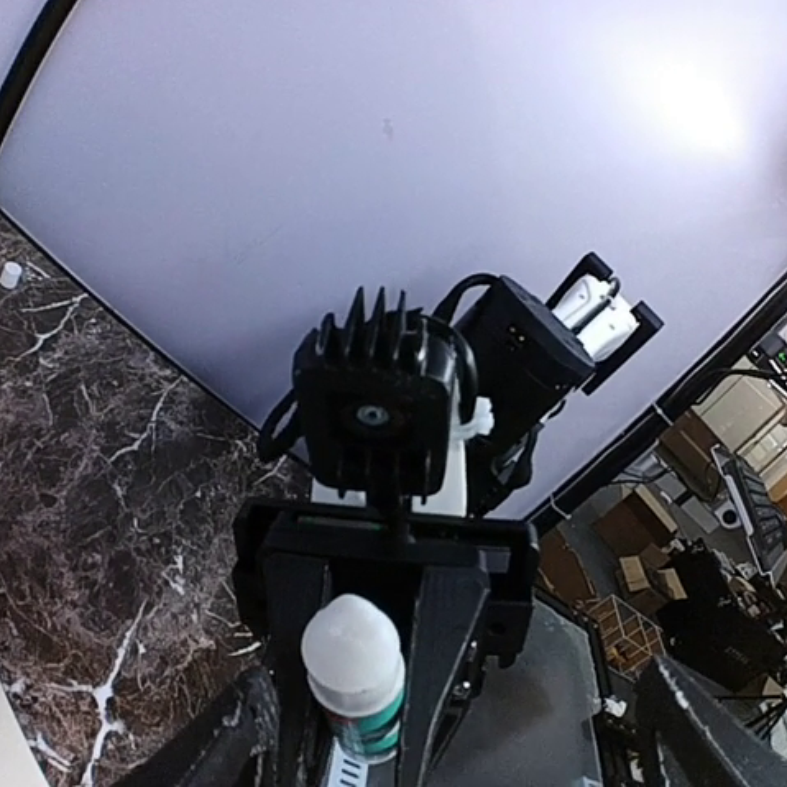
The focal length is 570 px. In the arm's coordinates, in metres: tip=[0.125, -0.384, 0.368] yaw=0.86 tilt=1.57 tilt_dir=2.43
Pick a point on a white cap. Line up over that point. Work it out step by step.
White cap: at (352, 646)
Going straight down, the gripper lands: below the picture
Offset right in the picture ~ -0.013 m
Offset up in the picture ~ 0.014 m
Picture right, in the arm's axes = (cos(yaw), sin(yaw)) = (cos(0.86), sin(0.86)) = (0.652, 0.758)
Picture up, in the arm's axes = (-sin(yaw), cos(yaw)) = (-0.758, 0.652)
Move = offset right * picture right + offset up * picture up = -0.013 * (0.652, 0.758) + 0.014 * (-0.758, 0.652) = (-0.019, -0.001) m
New position = tip + move = (0.125, -0.384) + (-0.019, -0.001) = (0.106, -0.385) m
Length of the move = sqrt((-0.019)**2 + (-0.001)**2) = 0.019 m
Lined up before the move (within 0.02 m)? 0.019 < 0.02, so yes
